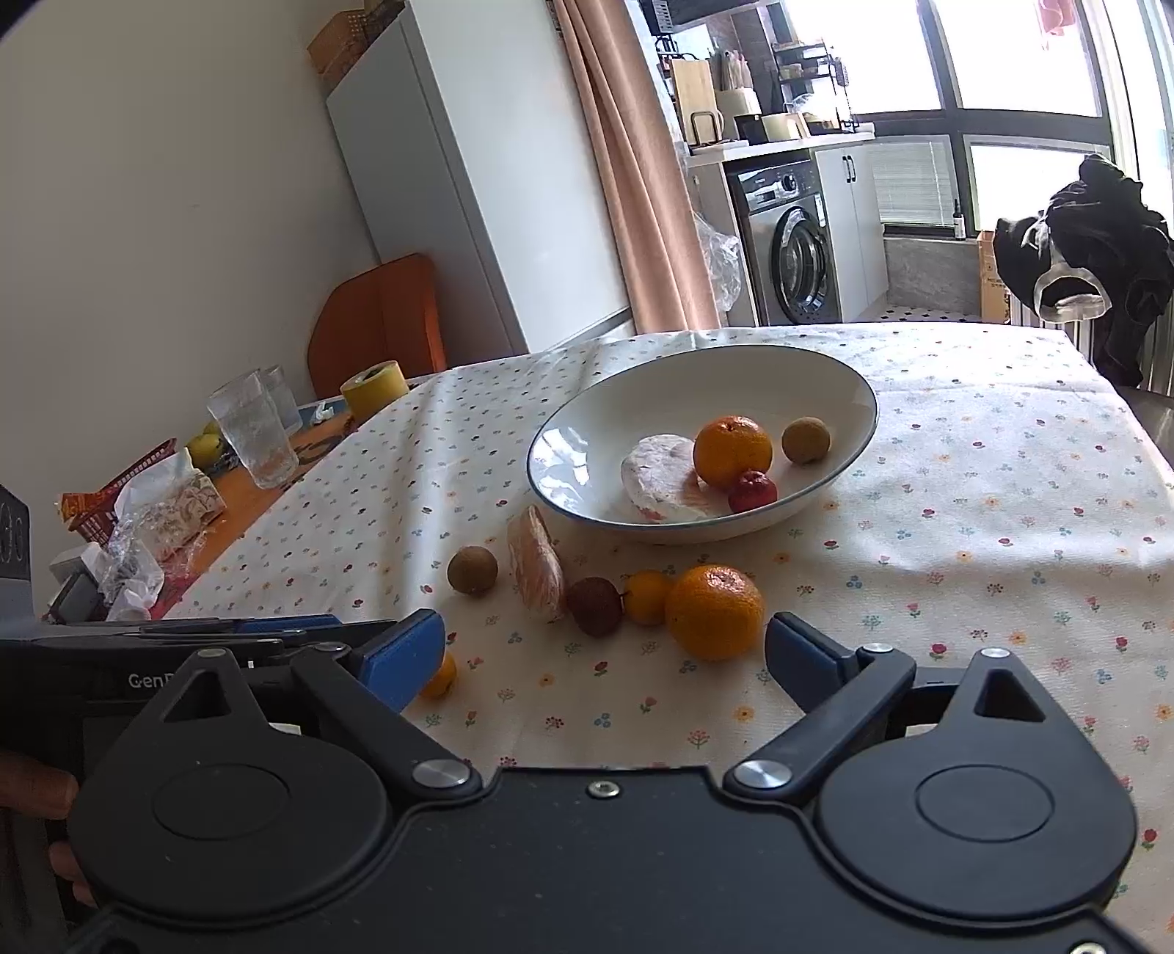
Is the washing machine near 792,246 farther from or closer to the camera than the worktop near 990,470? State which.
farther
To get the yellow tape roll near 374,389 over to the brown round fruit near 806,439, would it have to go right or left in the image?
right
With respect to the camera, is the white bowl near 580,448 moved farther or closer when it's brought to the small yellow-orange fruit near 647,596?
closer
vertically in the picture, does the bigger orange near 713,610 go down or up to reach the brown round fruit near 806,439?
up
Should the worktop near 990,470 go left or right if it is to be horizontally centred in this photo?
left
